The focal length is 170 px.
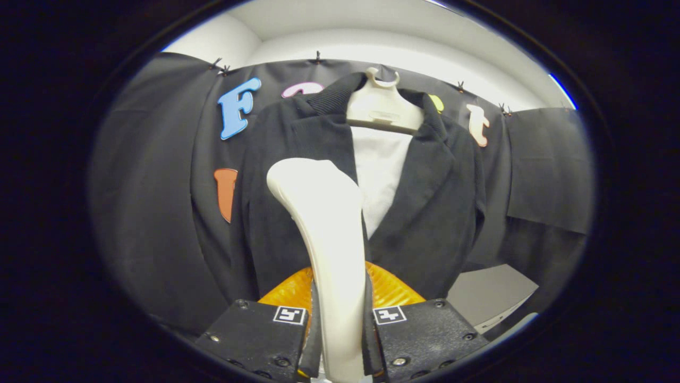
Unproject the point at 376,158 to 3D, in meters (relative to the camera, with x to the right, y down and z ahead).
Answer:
(0.041, -0.059, 0.217)

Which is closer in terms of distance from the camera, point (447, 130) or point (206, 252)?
point (447, 130)

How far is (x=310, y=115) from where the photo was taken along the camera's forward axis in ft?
0.689

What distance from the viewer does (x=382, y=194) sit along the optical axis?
0.215 metres

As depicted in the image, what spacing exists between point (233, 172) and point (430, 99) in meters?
0.771

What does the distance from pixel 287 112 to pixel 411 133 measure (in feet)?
0.613

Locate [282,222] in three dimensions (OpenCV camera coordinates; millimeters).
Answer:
(-76, 33, 199)

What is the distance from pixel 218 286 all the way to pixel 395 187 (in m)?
1.154

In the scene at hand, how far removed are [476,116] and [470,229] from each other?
32.56 inches

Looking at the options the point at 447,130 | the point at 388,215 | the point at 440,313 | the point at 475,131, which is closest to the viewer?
the point at 440,313

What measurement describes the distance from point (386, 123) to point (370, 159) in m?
0.070

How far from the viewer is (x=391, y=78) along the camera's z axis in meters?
0.594

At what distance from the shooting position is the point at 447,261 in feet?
0.716

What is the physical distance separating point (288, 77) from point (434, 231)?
89.6cm

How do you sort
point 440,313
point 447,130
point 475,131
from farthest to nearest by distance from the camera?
point 475,131
point 447,130
point 440,313

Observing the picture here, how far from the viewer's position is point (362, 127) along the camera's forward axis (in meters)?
0.223

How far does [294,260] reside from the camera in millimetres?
193

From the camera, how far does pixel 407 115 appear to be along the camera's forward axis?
224 mm

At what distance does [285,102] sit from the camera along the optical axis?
0.219 meters

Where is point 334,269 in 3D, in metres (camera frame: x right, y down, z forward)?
(-0.006, 0.052, 0.103)

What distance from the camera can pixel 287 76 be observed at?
0.597m

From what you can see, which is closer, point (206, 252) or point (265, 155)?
point (265, 155)
